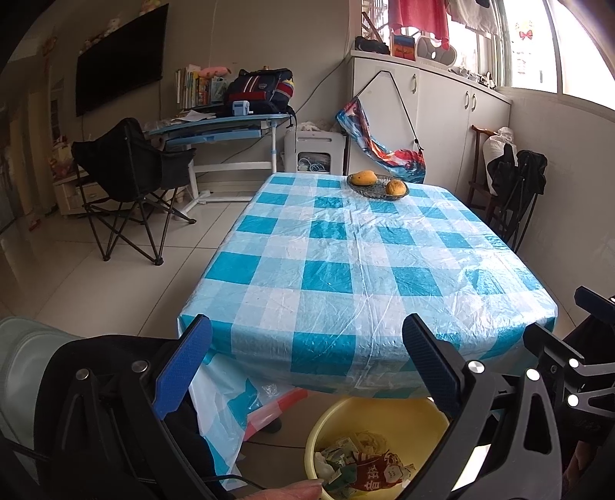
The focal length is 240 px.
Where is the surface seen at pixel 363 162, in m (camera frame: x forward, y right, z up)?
(1.320, 0.338, 0.522)

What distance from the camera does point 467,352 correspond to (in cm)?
18.2

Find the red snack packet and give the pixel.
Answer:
(375, 471)

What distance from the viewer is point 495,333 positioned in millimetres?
180

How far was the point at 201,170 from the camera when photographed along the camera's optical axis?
1.411m

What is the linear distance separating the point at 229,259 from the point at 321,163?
1.208 m

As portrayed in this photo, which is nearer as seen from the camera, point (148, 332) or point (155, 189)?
point (148, 332)

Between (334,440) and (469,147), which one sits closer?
(334,440)

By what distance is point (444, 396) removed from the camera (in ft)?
0.198

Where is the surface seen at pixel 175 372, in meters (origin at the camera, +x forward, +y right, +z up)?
(0.068, -0.048, -0.044)

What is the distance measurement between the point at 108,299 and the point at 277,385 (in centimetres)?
95.4

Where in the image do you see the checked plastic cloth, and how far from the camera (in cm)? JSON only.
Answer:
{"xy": [346, 277], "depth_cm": 26.3}

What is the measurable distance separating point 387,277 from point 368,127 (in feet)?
3.970

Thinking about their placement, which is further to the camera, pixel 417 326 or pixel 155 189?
pixel 155 189

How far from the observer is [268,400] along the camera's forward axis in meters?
0.262

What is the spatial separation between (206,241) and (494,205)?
63.44 inches

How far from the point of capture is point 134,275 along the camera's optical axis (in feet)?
2.879

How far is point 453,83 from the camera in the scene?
3.186 feet

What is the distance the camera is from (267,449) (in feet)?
1.287
